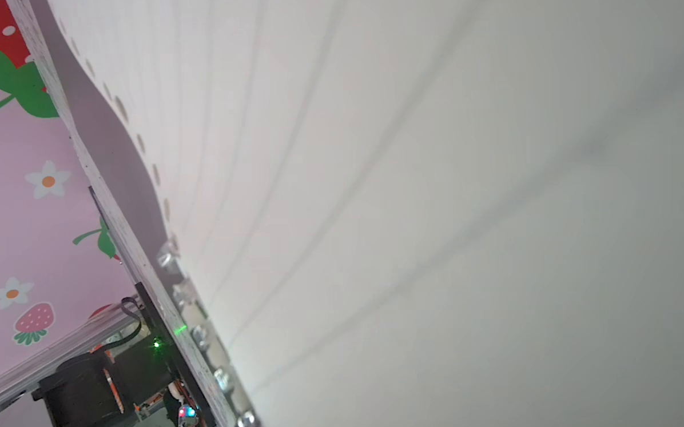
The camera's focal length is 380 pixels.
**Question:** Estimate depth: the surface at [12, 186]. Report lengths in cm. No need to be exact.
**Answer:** I'd estimate 49 cm.

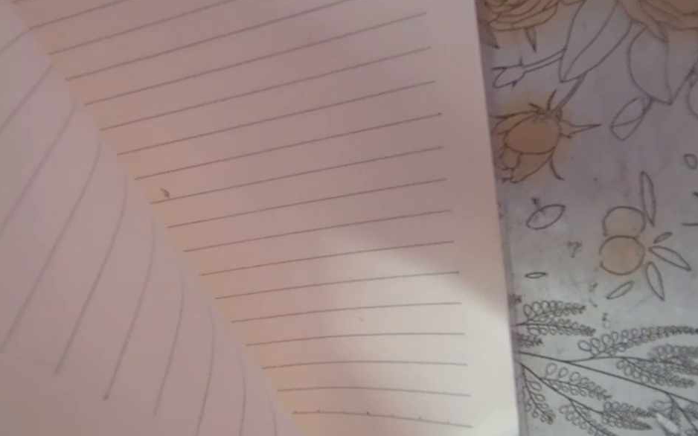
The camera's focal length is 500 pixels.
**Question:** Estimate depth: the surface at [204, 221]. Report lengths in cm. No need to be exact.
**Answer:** I'd estimate 15 cm.

